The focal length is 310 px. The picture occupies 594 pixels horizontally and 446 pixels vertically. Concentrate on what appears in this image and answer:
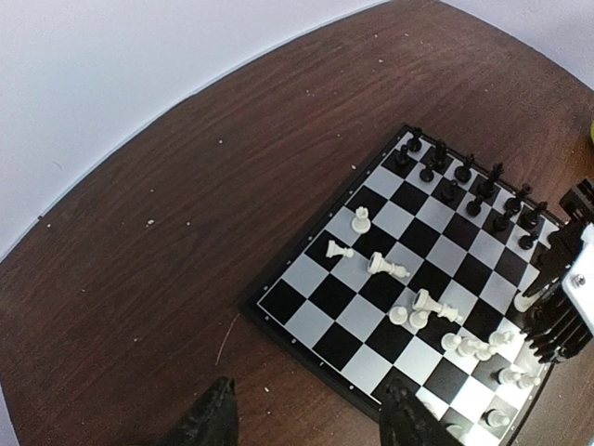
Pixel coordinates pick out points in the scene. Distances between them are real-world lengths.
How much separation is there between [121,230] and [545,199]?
1.740 feet

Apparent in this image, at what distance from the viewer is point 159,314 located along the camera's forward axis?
299 millimetres

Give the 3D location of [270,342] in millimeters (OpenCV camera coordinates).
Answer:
(-32, 101, 276)

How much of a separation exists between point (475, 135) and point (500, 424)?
1.096 ft

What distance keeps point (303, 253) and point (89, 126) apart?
0.39 m

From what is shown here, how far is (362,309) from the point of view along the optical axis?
0.26m

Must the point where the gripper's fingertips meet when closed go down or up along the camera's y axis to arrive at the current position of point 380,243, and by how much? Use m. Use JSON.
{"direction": "up", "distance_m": 0.042}

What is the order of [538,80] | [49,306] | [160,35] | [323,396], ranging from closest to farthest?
[323,396] → [49,306] → [160,35] → [538,80]

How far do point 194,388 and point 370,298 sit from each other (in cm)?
18.7

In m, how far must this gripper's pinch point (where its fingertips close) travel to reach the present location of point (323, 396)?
0.18

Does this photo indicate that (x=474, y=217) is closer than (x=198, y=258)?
Yes

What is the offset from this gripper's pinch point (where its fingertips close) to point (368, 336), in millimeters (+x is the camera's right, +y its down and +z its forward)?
(53, 36, 159)

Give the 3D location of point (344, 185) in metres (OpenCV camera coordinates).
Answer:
(0.043, -0.052, 0.341)

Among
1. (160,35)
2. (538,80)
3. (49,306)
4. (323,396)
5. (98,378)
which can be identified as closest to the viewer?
(323,396)

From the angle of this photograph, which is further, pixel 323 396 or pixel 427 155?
pixel 427 155

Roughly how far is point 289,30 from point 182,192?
0.38 metres

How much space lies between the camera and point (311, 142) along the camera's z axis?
37.4 centimetres

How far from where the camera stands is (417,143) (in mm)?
326

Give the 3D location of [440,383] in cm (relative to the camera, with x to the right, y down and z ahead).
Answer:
(11.3, 12.7, 22.6)

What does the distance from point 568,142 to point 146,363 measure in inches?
24.29

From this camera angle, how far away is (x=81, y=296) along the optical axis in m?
0.32

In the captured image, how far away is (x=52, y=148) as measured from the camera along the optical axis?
14.23 inches

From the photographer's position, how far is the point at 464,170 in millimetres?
302

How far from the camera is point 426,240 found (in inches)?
11.17

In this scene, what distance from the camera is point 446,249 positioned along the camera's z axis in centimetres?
27.7

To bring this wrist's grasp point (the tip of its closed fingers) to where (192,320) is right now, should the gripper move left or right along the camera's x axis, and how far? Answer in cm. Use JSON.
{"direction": "left", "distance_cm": 11.5}
